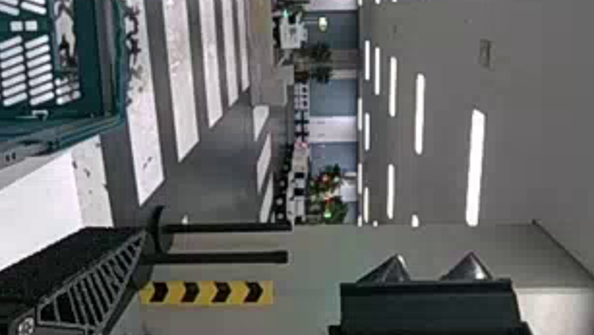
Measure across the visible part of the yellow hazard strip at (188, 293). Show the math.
Actual size: about 78.5 cm
Endpoints: (140, 293), (273, 293)
Size in pixels = 273 - 140 = 133 px
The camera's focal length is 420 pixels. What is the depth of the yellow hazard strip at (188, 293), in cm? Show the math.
Distance = focal length * actual size / size in pixels = 420 * 78.5 / 133 = 247.9 cm
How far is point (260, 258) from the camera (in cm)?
238.4
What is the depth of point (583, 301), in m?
2.349
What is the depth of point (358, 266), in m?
2.652
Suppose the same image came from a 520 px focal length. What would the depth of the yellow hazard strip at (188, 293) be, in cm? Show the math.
Distance = focal length * actual size / size in pixels = 520 * 78.5 / 133 = 306.9 cm
